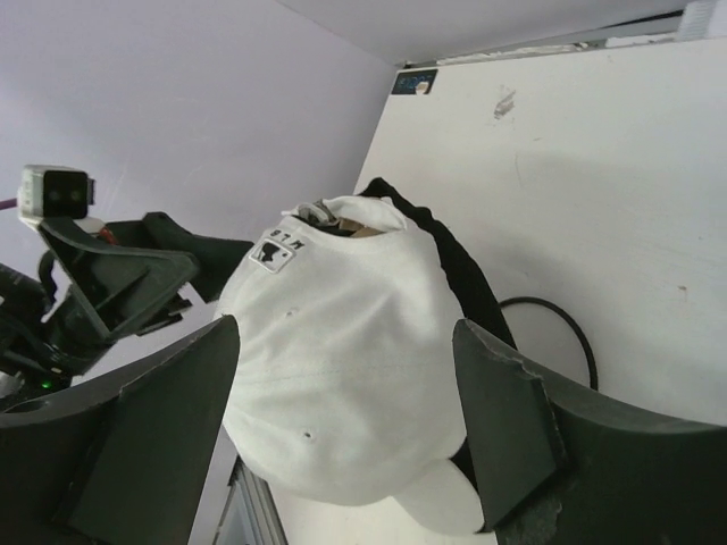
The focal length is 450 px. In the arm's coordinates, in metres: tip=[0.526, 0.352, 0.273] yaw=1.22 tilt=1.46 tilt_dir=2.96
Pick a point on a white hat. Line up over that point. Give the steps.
White hat: at (344, 413)
Where the gripper would land: (685, 410)
Offset right in the image: about -0.065 m
Offset up in the image: about -0.013 m
Image right, in the arm's axes = (cos(yaw), sin(yaw)) = (cos(1.22), sin(1.22)) = (0.344, 0.939)
Image up, in the arm's axes = (-sin(yaw), cos(yaw)) = (-0.939, 0.344)
Move = offset right * image right + offset up * image up = -0.065 * (0.344, 0.939) + (-0.013) * (-0.939, 0.344) = (-0.010, -0.066) m
Goal = tip + move = (0.526, 0.352) + (-0.010, -0.066) = (0.516, 0.286) m
Distance to move = sqrt((-0.010)^2 + (-0.066)^2) = 0.067 m
Lined up before the move (within 0.02 m)? 0.067 >= 0.02, so no
